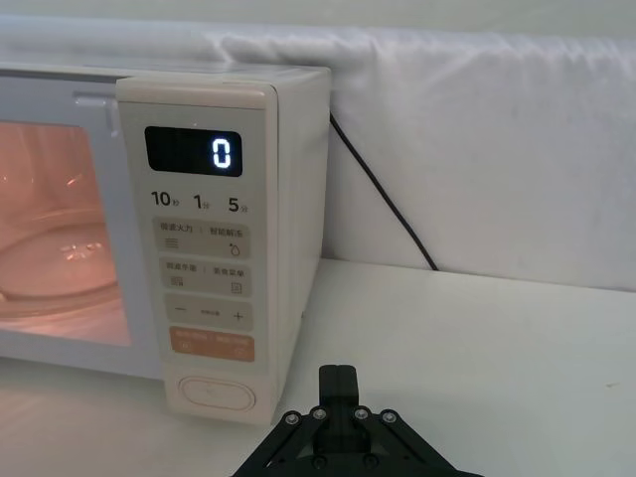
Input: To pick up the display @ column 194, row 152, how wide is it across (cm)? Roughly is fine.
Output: About 2 cm.
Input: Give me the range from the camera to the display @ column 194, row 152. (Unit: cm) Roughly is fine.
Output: 21 cm or so.
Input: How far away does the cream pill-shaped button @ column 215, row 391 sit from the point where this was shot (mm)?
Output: The depth is 285 mm.
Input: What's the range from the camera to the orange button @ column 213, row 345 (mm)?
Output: About 265 mm from the camera.
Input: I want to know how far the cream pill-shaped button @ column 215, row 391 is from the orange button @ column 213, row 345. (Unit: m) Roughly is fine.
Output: Best guess: 0.04 m.
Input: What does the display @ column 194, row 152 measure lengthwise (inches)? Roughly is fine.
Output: It measures roughly 2 in.
